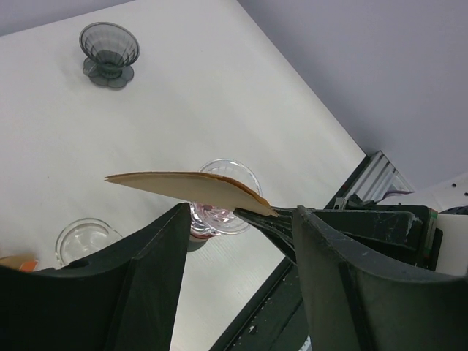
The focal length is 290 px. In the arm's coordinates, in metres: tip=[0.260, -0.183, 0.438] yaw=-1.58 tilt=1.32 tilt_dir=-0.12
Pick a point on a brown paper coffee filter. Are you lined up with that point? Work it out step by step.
Brown paper coffee filter: at (236, 197)
Where the gripper would land if lowered vertically: (146, 278)
Gap right in the picture ≈ 0.013 m
Gap up in the picture ≈ 0.022 m
Picture right, in the arm's axes = (cos(yaw), sin(yaw)) = (cos(-1.58), sin(-1.58)) = (-0.009, -1.000)
Picture up, in the arm's axes = (-sin(yaw), cos(yaw)) = (1.000, -0.009)
Move = gap right × picture right + gap up × picture up = 0.013 × (-0.009, -1.000) + 0.022 × (1.000, -0.009) = (0.022, -0.013) m
Target = tip + move = (0.260, -0.183) + (0.022, -0.013) = (0.282, -0.196) m
Distance to move = √(0.022² + (-0.013)²) = 0.026 m
Lined up (within 0.02 m)? 0.026 ≥ 0.02, so no
